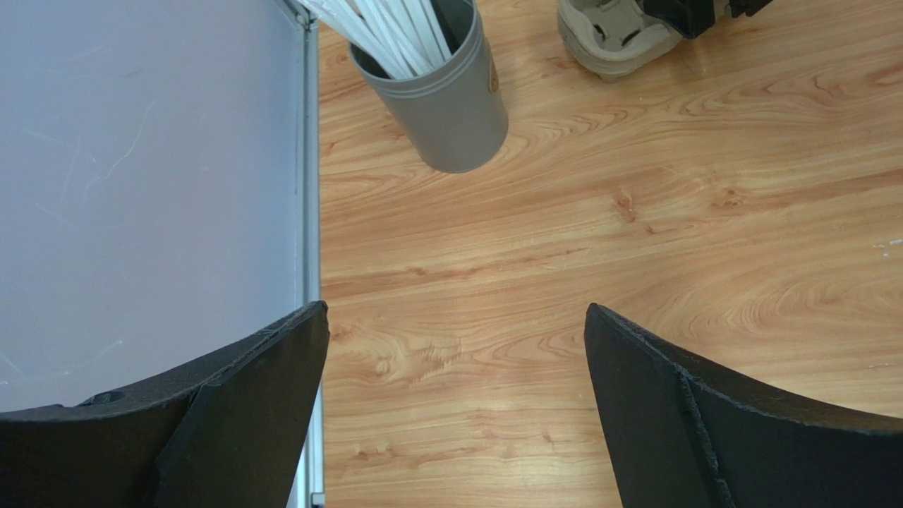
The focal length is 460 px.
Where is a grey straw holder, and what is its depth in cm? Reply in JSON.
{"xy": [446, 108], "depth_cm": 38.1}
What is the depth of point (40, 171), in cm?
30.1
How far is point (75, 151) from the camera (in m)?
0.325
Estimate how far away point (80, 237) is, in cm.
31.8
